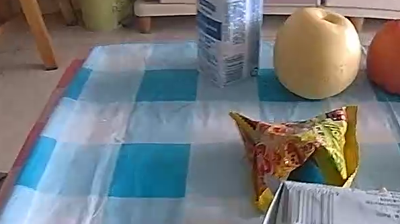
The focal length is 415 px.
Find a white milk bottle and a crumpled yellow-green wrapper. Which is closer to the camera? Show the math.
White milk bottle: pixel (230, 12), depth ≈ 33.0 cm
Crumpled yellow-green wrapper: pixel (301, 152), depth ≈ 27.0 cm
Comparison: 27.0 < 33.0
Closer: crumpled yellow-green wrapper
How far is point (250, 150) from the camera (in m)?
0.304
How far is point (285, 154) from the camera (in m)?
0.270
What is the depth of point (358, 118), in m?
0.353
